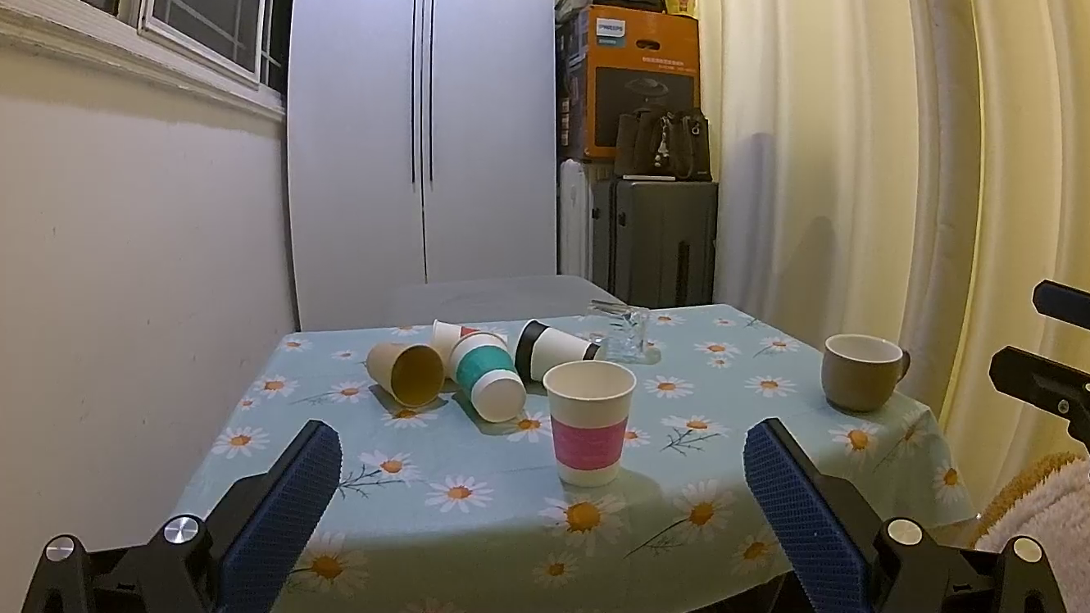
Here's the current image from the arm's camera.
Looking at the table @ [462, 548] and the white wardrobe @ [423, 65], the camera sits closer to the table.
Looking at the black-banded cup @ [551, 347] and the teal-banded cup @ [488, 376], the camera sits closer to the teal-banded cup.
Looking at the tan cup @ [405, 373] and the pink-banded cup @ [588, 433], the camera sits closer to the pink-banded cup.
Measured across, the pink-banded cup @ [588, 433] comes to 0.060 meters.
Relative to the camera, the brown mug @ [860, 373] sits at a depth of 0.468 meters.
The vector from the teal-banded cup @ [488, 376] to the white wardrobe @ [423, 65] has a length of 1.518 meters.
